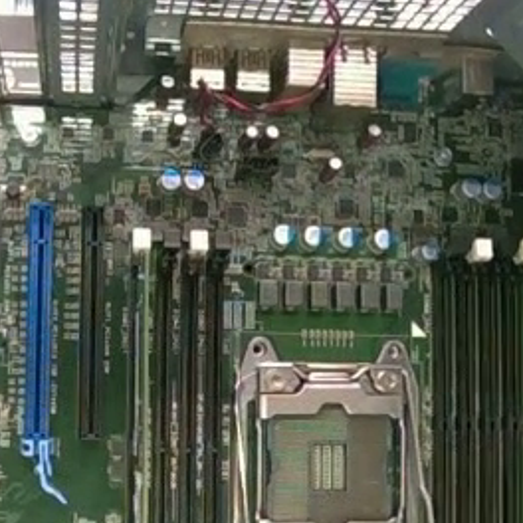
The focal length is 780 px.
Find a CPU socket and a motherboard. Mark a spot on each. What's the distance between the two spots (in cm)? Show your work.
CPU socket: at (331, 500), depth ≈ 31.2 cm
Motherboard: at (115, 375), depth ≈ 30.8 cm
Difference across the image ≈ 9.9 cm
Depth difference = 31.2 − 30.8 = 0.4 cm
Straight-line distance = √(difference across the image² + depth difference²) = √(9.9² + 0.4²) = 9.9 cm
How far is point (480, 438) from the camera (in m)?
0.320
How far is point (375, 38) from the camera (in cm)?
29.0
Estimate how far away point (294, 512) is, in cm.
31.0
